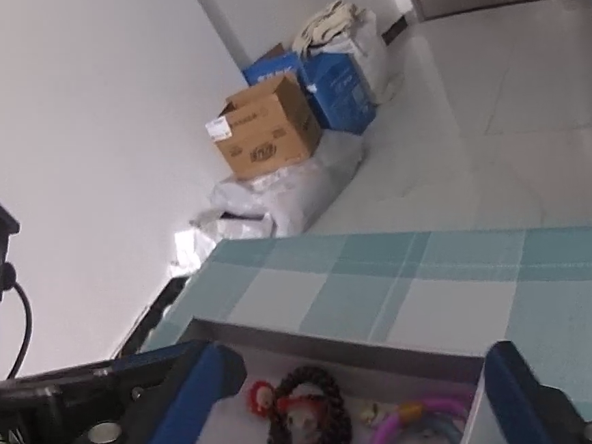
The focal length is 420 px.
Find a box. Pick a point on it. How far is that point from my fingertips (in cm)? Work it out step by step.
Where the fingertips would meet: at (357, 349), depth: about 12.9 cm
Box: at (265, 129), depth: about 113.0 cm
Forward = object depth - fingertip depth = 113.0 - 12.9 = 100.1 cm
Right of the fingertips: about -24.6 cm
Down from the fingertips: about -32.5 cm
Distance = sqrt(forward^2 + right^2 + down^2) = sqrt(100.1^2 + (-24.6)^2 + (-32.5)^2) = 108.1 cm
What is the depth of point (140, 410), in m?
0.07
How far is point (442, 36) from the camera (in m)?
1.95
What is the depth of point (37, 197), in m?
0.82
